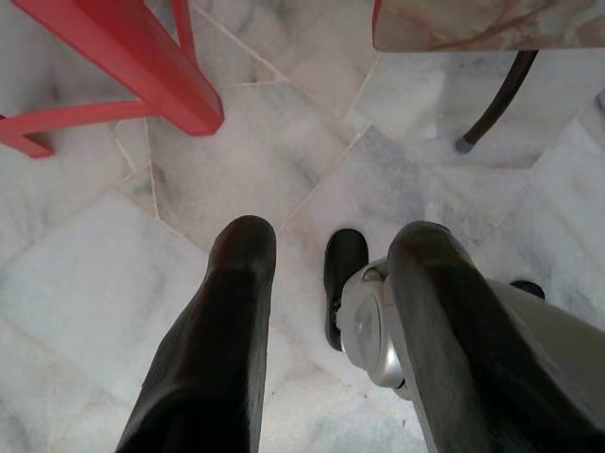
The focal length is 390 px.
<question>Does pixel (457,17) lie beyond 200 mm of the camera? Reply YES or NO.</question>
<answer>YES.</answer>
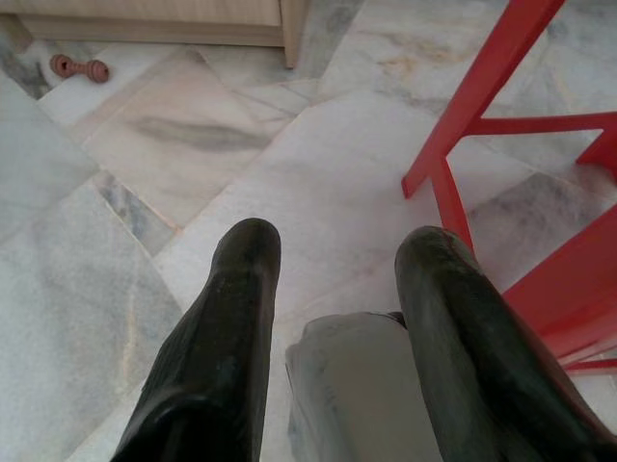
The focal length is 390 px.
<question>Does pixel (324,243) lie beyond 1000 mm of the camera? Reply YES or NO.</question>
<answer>NO.</answer>
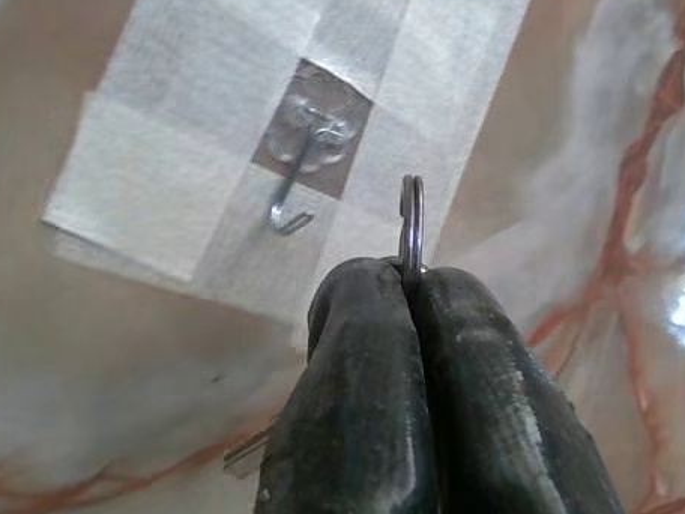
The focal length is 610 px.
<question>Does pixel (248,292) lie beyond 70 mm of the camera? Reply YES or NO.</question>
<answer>YES.</answer>
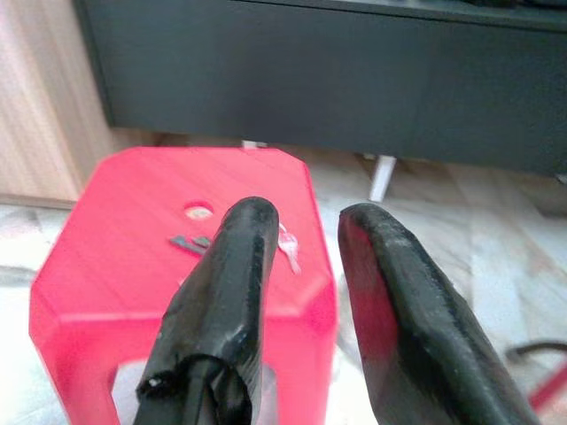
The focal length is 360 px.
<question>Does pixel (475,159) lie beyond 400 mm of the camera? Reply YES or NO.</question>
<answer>YES.</answer>
